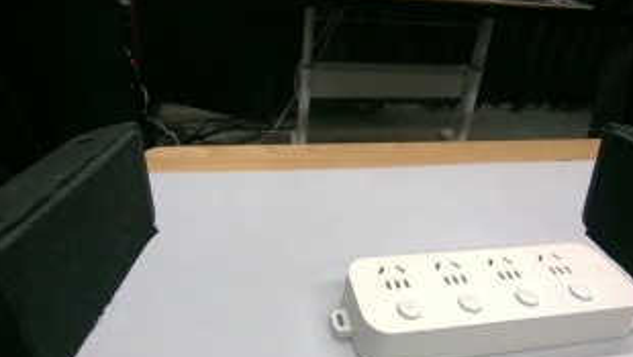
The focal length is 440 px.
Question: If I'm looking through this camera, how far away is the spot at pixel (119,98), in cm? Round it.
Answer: 151

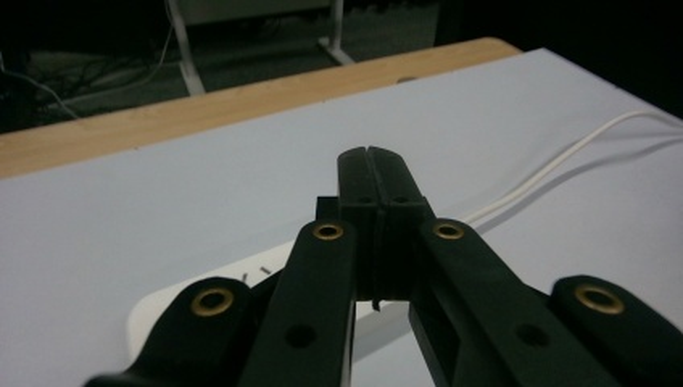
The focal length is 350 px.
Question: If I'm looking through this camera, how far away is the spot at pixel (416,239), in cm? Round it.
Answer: 8

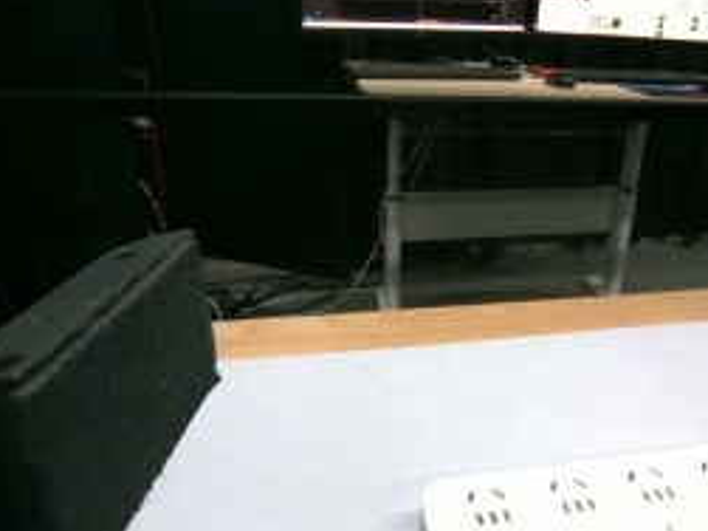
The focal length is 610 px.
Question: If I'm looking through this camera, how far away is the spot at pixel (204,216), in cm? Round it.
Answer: 226

